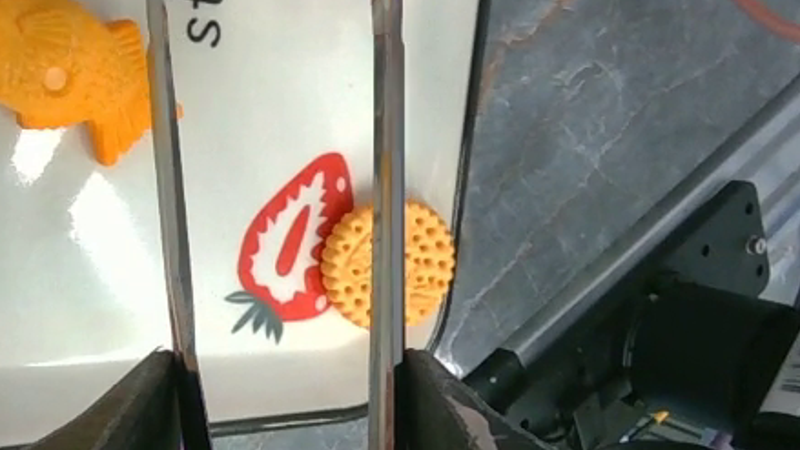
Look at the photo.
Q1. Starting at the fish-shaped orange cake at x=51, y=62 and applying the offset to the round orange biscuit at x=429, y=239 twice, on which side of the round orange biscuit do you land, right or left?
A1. right

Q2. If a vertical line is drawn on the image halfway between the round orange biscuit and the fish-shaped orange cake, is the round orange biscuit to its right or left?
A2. right

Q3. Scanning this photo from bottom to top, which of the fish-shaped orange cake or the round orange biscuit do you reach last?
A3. the fish-shaped orange cake

